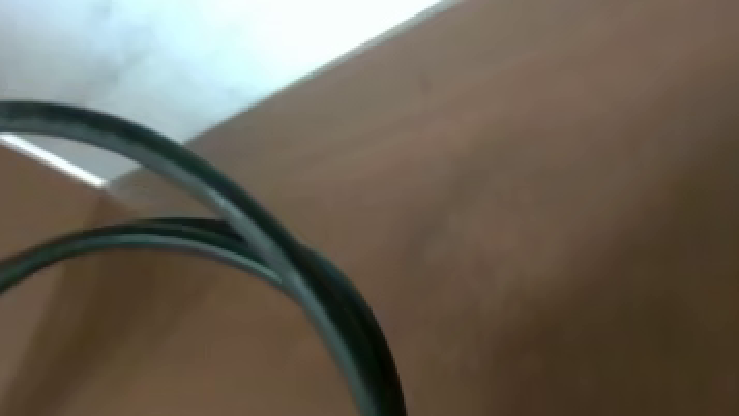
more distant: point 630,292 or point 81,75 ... point 81,75
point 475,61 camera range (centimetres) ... 44.1
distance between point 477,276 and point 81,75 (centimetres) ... 61.6
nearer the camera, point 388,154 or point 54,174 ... point 388,154
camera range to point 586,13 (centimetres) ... 37.5
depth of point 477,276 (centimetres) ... 34.3
